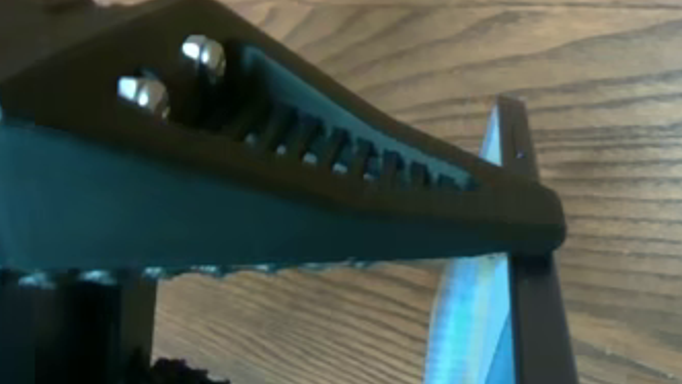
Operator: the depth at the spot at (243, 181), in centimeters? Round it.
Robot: 8 cm
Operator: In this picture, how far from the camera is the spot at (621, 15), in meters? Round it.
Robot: 0.25 m
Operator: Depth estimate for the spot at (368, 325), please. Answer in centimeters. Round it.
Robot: 31 cm
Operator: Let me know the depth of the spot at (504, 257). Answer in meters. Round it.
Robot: 0.10 m
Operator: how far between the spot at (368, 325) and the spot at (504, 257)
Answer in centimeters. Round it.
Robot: 22 cm
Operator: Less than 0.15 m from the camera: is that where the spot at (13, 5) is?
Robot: yes
